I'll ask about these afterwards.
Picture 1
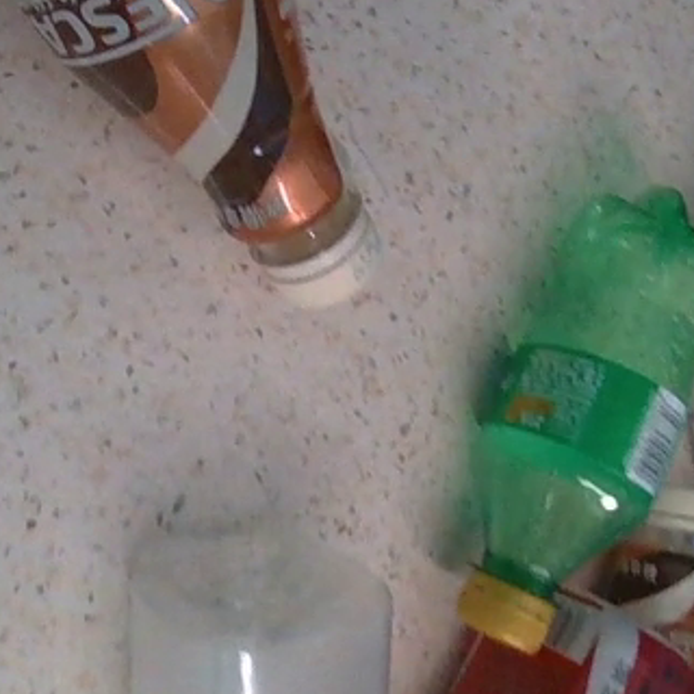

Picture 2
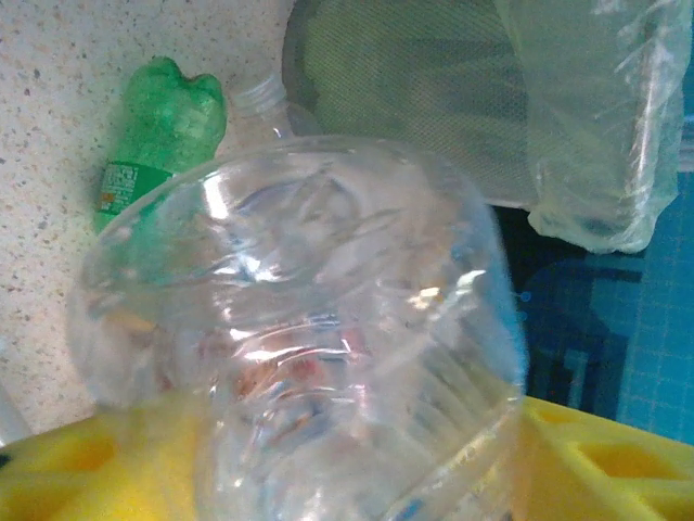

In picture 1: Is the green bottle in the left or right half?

Right

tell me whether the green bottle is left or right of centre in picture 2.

Left

